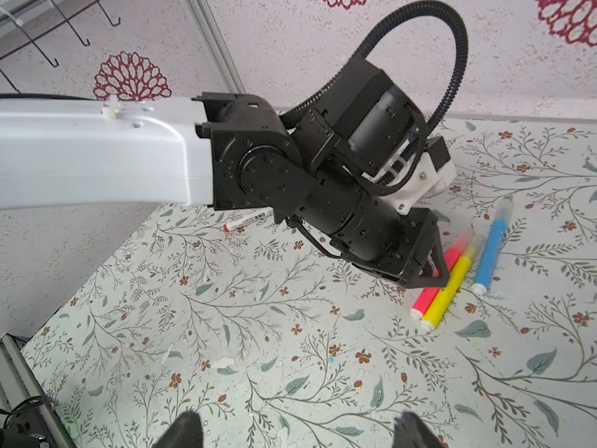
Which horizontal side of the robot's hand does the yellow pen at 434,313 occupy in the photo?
right
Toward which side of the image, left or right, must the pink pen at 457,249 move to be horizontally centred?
left
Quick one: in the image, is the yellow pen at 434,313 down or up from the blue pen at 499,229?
down
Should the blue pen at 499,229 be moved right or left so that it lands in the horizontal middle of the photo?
left
